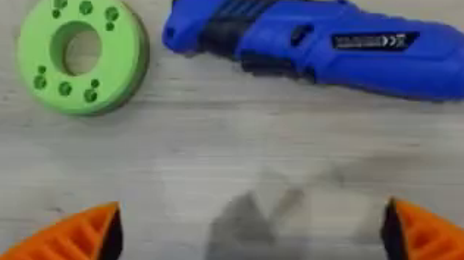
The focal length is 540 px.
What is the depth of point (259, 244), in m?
0.37
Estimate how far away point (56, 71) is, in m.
0.37
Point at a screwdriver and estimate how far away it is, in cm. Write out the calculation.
Pixel: (322, 41)
Edge pixels: (340, 84), (352, 4)
Apparent size = √((352 − 340)² + (84 − 4)²) = 81 px
True size ≈ 4.8 cm
Depth = focal length × true size ÷ apparent size = 540 × 4.8 ÷ 81 = 32.0 cm
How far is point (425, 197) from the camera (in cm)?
35.0
